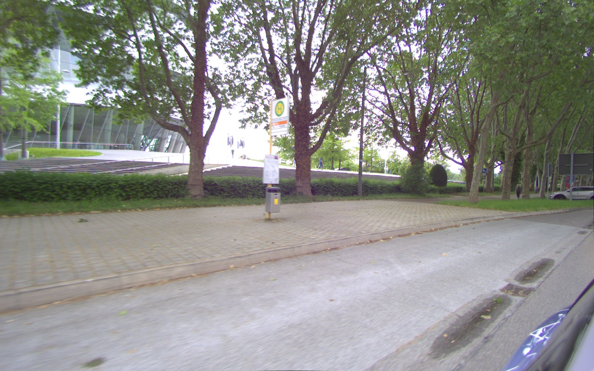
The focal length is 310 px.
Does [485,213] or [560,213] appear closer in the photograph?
[485,213]

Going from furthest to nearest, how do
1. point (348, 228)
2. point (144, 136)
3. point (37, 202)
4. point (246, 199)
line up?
point (144, 136)
point (246, 199)
point (37, 202)
point (348, 228)

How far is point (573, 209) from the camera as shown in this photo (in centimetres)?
1823

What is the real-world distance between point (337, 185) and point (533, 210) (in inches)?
419

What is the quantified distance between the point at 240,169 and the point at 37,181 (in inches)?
772

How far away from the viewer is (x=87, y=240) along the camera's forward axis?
560cm

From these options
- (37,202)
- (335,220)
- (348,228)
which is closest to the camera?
(348,228)

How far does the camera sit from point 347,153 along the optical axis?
51310 millimetres

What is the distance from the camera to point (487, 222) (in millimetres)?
11251

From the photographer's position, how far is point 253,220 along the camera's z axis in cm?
863

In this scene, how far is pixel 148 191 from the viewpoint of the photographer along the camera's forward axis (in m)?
12.9

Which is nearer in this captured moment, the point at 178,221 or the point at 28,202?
the point at 178,221

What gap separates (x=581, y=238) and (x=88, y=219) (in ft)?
45.0

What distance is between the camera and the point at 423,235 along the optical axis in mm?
8388

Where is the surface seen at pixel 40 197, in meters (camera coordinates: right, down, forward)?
(-8.74, 0.50, 10.62)

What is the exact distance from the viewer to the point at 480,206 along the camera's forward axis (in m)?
15.9

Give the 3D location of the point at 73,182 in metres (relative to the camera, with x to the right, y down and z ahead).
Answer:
(-7.97, 0.04, 11.15)

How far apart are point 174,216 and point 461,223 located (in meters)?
9.52

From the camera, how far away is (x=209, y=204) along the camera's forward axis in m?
12.7

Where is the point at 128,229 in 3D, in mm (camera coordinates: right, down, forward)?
(-3620, 1006, 6748)

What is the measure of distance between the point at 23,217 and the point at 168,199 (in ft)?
16.7

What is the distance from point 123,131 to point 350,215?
61.8 metres

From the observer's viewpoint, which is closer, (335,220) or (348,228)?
(348,228)
